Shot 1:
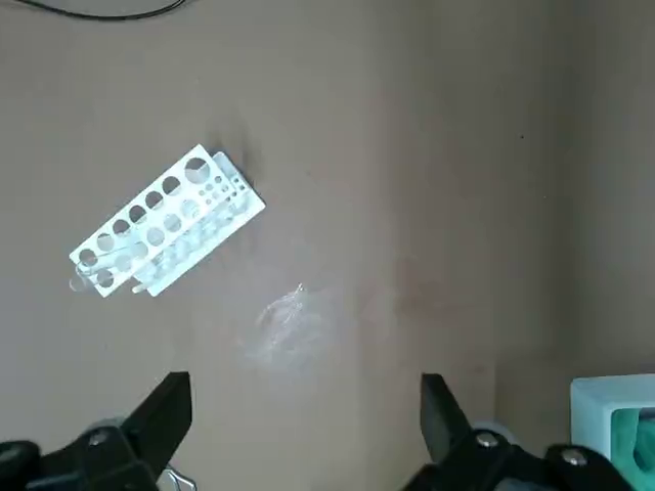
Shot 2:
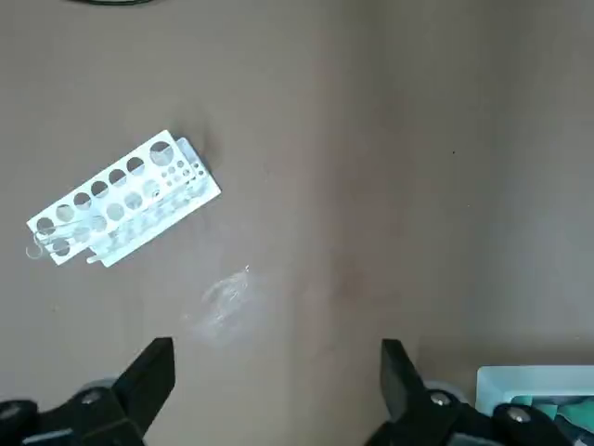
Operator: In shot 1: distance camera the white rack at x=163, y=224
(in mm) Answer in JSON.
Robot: {"result_mm": 484}
